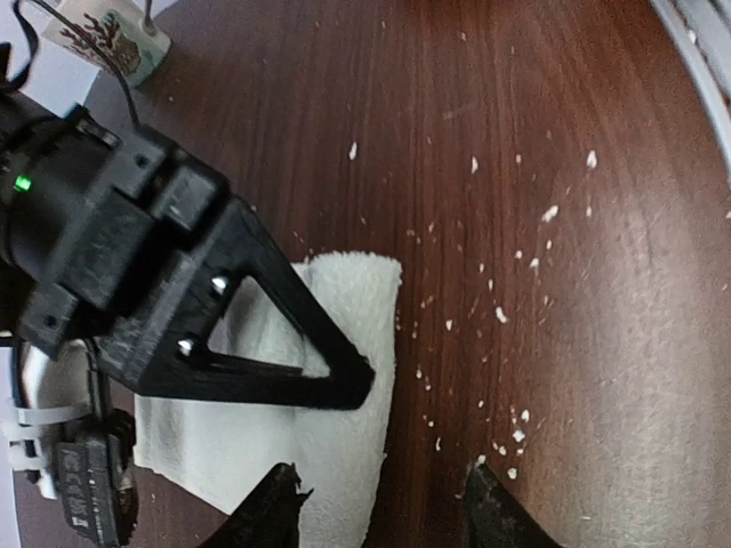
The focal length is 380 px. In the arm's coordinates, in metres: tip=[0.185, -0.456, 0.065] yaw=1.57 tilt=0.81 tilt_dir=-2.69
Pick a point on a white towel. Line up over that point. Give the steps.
White towel: at (211, 448)
Spot straight below the gripper: (437, 455)
Offset right in the image: about -0.112 m
Offset up in the image: about -0.007 m
Image right, in the arm's axes = (cos(yaw), sin(yaw)) = (cos(1.57), sin(1.57)) = (0.001, 1.000)
Image up, in the arm's axes = (-sin(yaw), cos(yaw)) = (-1.000, 0.001)
Move = offset right * image right + offset up * image up = -0.112 * (0.001, 1.000) + (-0.007) * (-1.000, 0.001) = (0.007, -0.112) m
New position = tip + move = (0.185, -0.456) + (0.007, -0.112) = (0.192, -0.568) m
Distance to move = sqrt(0.007^2 + (-0.112)^2) = 0.112 m
Already lined up (within 0.02 m)? 0.112 >= 0.02, so no
